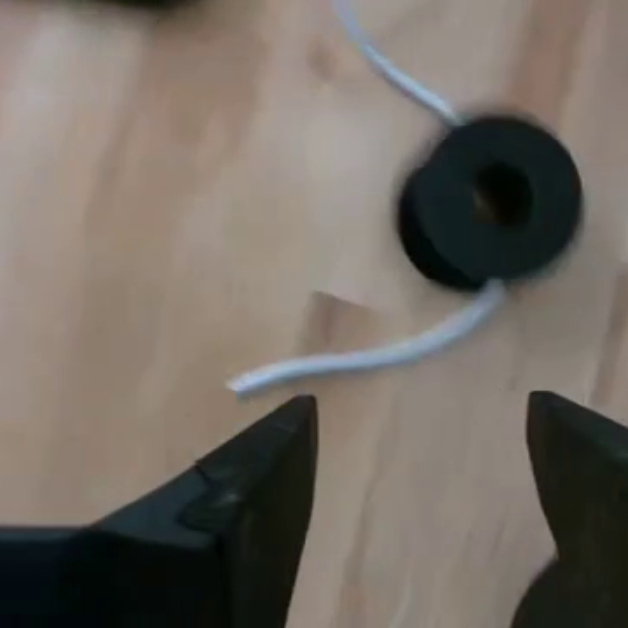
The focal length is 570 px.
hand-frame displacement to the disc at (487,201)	3.7 cm to the right, 2.3 cm up, 12.4 cm forward.
